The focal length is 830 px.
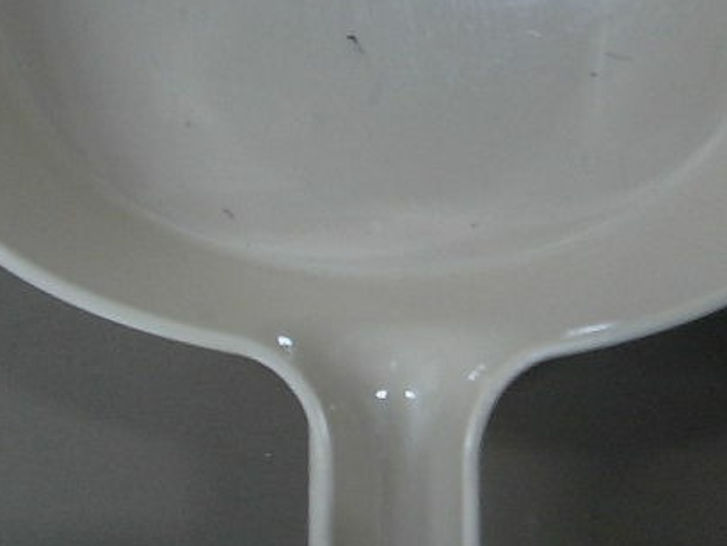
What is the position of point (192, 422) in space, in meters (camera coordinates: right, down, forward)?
(-0.046, 0.041, 0.222)

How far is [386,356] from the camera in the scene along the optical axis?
157 mm

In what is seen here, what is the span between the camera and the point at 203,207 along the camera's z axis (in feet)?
0.637

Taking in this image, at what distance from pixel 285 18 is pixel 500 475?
130mm

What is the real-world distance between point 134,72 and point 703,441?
0.172 metres

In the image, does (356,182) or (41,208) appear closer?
(41,208)

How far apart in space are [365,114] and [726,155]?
0.267 ft

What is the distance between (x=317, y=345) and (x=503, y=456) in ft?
0.284

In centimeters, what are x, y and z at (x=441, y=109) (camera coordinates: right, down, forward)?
(1.8, -3.8, 19.6)

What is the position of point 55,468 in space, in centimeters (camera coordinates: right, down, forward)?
(-8.5, 5.4, 22.5)

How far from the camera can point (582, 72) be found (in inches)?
7.72

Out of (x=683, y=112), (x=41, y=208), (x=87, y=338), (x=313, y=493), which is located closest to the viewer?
(x=313, y=493)

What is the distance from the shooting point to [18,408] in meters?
0.224

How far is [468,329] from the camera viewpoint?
161 mm

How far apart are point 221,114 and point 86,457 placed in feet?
0.336

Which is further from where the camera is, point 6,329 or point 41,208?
point 6,329

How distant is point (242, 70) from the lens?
197mm

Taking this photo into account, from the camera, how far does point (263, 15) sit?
0.196 m

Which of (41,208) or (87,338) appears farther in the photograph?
(87,338)

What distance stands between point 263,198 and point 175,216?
0.070 feet

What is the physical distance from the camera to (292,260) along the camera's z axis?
0.191 m

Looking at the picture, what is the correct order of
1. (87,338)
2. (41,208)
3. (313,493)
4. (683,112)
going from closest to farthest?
1. (313,493)
2. (41,208)
3. (683,112)
4. (87,338)

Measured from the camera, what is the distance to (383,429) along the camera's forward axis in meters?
0.151
